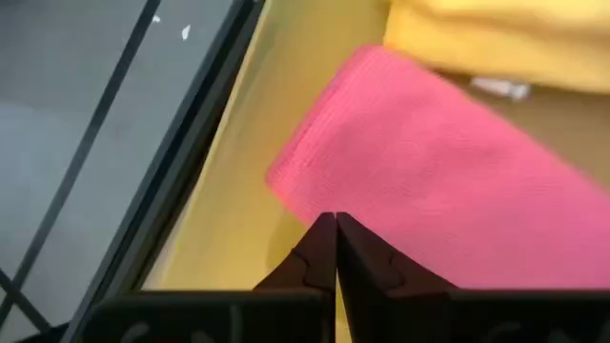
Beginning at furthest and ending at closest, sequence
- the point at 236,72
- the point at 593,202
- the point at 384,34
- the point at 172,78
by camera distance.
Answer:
the point at 172,78 → the point at 236,72 → the point at 384,34 → the point at 593,202

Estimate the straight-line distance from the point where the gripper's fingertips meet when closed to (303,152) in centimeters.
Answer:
3.6

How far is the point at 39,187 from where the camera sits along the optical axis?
1508 mm

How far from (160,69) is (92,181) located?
0.613 meters

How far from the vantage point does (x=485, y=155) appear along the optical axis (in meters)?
0.123

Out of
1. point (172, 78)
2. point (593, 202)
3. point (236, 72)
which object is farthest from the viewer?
point (172, 78)

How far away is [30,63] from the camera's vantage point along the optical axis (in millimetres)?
1572

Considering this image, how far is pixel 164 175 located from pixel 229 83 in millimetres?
64

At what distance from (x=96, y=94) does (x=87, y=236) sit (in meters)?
0.659

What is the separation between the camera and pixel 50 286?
146.4 centimetres

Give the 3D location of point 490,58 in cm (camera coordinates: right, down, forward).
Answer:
(7.4, -4.7, 12.4)

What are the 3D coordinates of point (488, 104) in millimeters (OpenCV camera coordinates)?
(80, -31, 135)

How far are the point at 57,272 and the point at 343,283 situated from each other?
1866mm

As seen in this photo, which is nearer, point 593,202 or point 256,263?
point 593,202

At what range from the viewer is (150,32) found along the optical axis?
4.451 feet

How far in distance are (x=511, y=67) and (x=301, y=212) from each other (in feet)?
0.339

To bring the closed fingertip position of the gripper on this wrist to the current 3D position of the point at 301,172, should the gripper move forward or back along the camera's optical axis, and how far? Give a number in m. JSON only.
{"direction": "forward", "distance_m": 0.020}

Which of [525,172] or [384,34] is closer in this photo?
[525,172]

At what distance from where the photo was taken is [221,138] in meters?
0.177

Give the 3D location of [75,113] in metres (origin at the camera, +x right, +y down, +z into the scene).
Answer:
(-1.106, -0.289, 1.457)

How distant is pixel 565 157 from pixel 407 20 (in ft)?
0.285

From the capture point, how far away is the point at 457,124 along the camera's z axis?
0.409ft

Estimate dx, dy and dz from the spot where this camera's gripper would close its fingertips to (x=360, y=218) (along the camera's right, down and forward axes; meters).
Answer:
(0.012, -0.001, 0.019)

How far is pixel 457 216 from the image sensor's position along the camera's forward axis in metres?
0.123

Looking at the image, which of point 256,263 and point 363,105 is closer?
point 363,105

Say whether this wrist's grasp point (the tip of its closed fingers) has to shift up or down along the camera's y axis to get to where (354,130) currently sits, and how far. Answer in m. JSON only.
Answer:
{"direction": "up", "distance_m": 0.037}

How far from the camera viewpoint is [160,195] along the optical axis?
175mm
